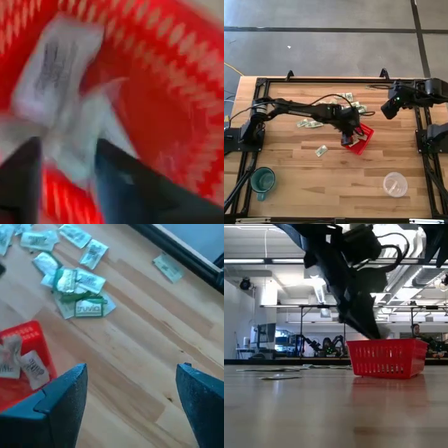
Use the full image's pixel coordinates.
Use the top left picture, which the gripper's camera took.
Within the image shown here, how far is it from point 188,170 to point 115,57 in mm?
81

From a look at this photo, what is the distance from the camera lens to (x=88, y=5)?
169 millimetres

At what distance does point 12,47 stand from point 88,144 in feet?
0.231

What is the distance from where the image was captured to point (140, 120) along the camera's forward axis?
0.191m

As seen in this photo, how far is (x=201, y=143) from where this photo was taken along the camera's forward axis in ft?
0.639

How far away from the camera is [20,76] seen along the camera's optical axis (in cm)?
17.0

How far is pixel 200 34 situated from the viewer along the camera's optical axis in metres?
0.153

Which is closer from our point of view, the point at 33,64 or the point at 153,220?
the point at 153,220

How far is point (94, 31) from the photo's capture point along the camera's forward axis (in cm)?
18.4

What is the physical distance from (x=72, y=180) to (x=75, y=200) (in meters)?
0.016

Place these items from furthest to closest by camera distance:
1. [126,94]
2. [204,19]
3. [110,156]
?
[126,94] > [204,19] > [110,156]

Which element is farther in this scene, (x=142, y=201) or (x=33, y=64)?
(x=33, y=64)

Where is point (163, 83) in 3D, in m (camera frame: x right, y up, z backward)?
(0.031, 0.018, -0.195)

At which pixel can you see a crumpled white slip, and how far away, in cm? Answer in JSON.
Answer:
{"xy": [61, 93], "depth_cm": 16.9}

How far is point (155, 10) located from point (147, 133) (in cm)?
7.5

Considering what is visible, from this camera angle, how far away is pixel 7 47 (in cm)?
15.5

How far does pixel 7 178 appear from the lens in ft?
0.226

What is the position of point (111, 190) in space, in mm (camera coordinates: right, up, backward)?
(-1, -23, -89)
